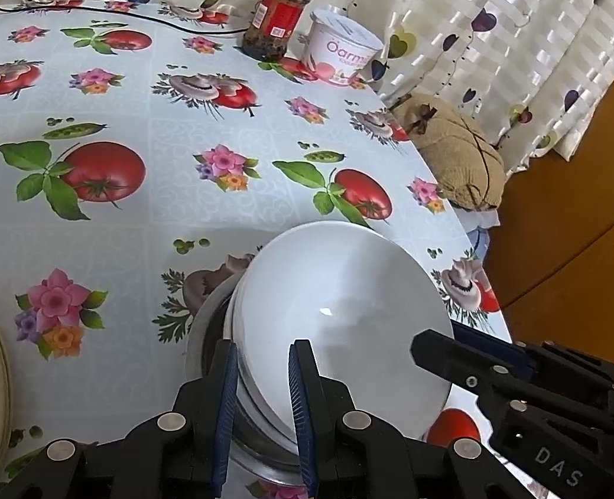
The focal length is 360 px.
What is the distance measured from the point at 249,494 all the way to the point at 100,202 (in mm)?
215

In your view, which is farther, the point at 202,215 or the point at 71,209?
the point at 202,215

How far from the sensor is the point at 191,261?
0.769ft

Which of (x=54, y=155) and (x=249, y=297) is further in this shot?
(x=54, y=155)

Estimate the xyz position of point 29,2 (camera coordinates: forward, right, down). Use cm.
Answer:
(34.1, -41.2, -39.9)

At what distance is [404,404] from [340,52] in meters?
0.46

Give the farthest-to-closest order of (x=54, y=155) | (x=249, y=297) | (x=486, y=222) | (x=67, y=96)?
(x=486, y=222), (x=67, y=96), (x=54, y=155), (x=249, y=297)

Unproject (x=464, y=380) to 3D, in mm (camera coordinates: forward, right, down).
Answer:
(142, 71, 56)

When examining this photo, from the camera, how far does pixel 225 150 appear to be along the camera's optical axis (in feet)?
1.02

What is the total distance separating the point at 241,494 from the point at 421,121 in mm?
698

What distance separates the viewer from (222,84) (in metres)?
0.38

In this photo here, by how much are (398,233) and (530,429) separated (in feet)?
0.89

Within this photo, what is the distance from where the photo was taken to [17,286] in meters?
0.17

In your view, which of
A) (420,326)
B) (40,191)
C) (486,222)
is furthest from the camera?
(486,222)

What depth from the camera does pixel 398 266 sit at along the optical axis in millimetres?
187

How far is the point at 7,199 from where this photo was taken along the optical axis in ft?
0.62

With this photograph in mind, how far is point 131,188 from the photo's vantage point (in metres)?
0.24

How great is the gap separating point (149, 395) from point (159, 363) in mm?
21

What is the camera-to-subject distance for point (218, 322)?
0.574 feet

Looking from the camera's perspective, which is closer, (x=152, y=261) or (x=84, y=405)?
(x=84, y=405)

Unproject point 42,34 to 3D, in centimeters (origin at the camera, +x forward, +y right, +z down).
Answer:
(31.0, -32.3, -28.2)

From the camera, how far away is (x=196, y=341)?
0.17 metres

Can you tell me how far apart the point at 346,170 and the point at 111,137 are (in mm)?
232
